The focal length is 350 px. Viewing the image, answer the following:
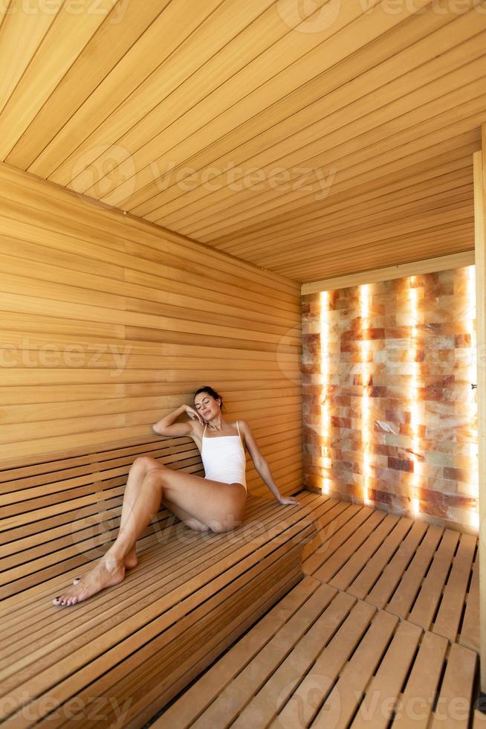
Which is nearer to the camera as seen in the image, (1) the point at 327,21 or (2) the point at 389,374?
(1) the point at 327,21

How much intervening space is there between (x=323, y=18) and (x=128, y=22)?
571mm

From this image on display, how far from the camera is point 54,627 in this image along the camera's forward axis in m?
1.33

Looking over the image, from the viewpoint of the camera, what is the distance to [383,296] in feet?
11.2

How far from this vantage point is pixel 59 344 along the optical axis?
1.95 meters

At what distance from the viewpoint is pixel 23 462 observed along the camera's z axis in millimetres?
1739

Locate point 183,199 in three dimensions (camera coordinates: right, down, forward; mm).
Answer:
(-351, -977, 2090)

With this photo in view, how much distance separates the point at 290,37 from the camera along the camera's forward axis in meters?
1.08

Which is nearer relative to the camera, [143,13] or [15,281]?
[143,13]

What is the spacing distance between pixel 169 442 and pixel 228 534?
2.36ft

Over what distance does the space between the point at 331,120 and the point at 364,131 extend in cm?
17

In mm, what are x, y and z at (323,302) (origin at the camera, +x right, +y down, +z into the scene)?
(877, -675, 3828)

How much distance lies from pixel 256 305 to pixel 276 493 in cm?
168

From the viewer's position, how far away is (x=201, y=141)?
155 cm

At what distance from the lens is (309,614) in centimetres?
191

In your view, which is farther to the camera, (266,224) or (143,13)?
(266,224)

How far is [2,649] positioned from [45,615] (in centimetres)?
19

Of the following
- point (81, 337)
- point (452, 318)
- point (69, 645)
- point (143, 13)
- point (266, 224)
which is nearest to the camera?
point (143, 13)

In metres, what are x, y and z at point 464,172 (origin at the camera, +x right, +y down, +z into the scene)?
(1.14, -0.98, 1.80)

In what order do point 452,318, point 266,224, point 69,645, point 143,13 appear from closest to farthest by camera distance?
point 143,13, point 69,645, point 266,224, point 452,318

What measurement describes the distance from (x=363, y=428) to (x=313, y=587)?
1737 mm

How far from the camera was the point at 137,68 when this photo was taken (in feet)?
3.87

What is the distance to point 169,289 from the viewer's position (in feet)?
8.30
